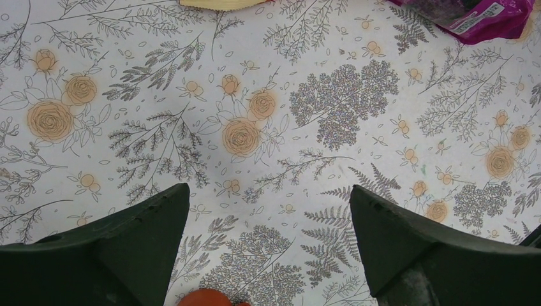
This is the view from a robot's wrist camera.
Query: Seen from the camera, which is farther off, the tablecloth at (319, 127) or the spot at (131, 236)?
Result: The tablecloth at (319, 127)
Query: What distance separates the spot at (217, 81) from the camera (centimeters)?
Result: Roughly 28.1 cm
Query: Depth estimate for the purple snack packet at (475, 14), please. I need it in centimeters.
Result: Roughly 27.3 cm
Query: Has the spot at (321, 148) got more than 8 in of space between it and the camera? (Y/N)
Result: Y
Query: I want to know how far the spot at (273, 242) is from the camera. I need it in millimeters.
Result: Roughly 303 mm
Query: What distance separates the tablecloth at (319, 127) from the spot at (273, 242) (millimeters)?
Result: Roughly 136 mm
